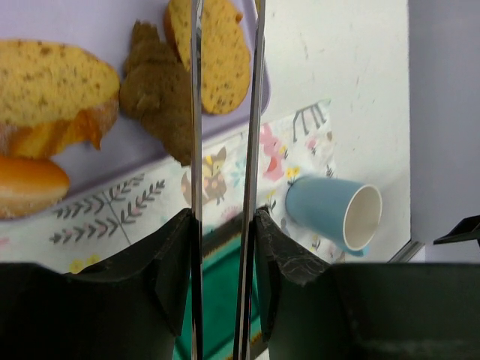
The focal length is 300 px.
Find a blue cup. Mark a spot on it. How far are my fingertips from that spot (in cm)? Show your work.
Where the fingertips would meet: at (223, 216), depth ≈ 14.9 cm
Blue cup: at (339, 209), depth ≈ 33.5 cm
Forward = object depth − fingertip depth = 33.5 − 14.9 = 18.6 cm
Right of the fingertips ≈ 12.5 cm
Down from the fingertips ≈ 1.4 cm
Distance = √(forward² + right² + down²) = √(18.6² + 12.5² + 1.4²) = 22.5 cm
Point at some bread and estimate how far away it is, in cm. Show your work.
Position in the image: (58, 91)
Opposite edges: (59, 43), (59, 152)
Apparent size = 152 − 43 = 109 px
Actual size ≈ 7.7 cm
Distance = focal length × actual size ÷ apparent size = 300 × 7.7 ÷ 109 = 21.2 cm
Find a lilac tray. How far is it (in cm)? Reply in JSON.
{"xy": [97, 25], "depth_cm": 23.8}
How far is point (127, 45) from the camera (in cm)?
25.4
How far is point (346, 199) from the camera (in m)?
0.33
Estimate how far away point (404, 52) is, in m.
0.53
